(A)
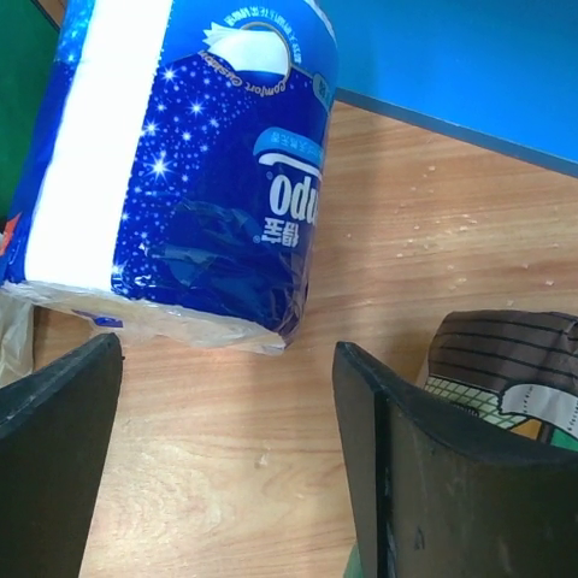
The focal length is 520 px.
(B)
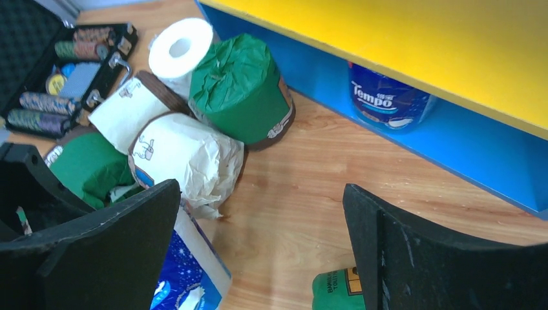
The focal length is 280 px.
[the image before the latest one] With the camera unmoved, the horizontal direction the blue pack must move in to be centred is right.
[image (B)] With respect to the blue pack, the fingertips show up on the left side of the frame.
